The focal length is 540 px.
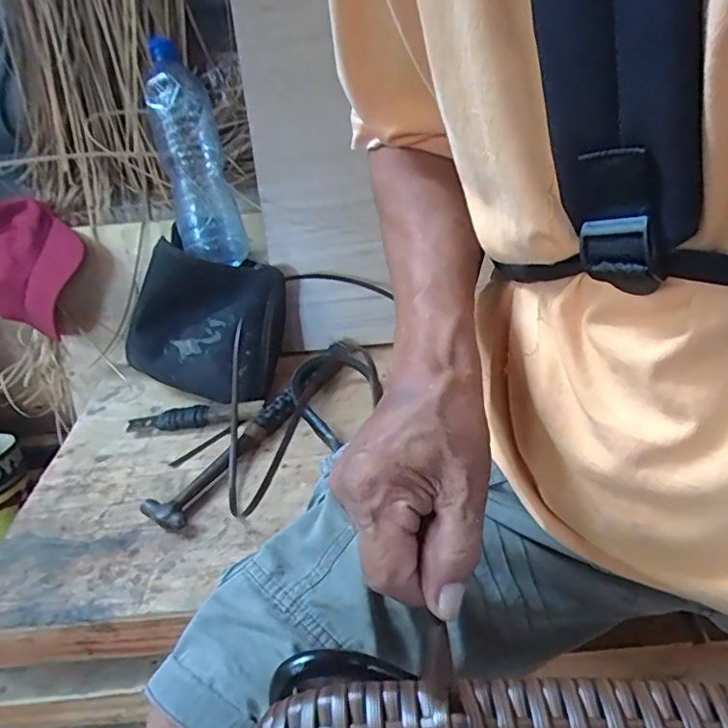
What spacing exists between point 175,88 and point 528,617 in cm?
69.4

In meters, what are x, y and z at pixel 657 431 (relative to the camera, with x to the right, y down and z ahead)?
(0.130, 0.030, 0.237)

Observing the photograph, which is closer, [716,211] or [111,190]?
[716,211]

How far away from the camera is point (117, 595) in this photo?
1.530ft

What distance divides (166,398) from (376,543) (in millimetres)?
533

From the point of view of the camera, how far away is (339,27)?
294 mm

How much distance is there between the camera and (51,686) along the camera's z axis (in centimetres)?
48.1

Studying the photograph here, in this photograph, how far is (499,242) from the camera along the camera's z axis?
26.0 cm

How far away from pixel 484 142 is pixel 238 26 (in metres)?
0.582

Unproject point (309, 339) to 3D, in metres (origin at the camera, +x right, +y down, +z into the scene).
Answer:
(-0.074, -0.032, 0.739)

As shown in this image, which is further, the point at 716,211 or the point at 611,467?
the point at 611,467

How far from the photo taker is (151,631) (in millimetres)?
465

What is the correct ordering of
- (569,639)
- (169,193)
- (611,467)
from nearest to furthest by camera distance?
1. (611,467)
2. (569,639)
3. (169,193)

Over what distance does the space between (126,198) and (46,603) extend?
575 mm

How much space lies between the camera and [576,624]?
0.360 m

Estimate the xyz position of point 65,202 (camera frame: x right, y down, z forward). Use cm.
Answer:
(-44.4, -23.9, 83.2)

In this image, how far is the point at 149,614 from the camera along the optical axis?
45.1 cm

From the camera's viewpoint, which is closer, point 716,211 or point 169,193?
point 716,211

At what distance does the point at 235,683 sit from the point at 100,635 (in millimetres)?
220

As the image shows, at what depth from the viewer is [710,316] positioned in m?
0.210

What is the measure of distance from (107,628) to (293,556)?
0.716 ft

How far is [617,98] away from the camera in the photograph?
0.607 ft

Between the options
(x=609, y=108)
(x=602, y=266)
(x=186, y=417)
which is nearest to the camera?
(x=609, y=108)
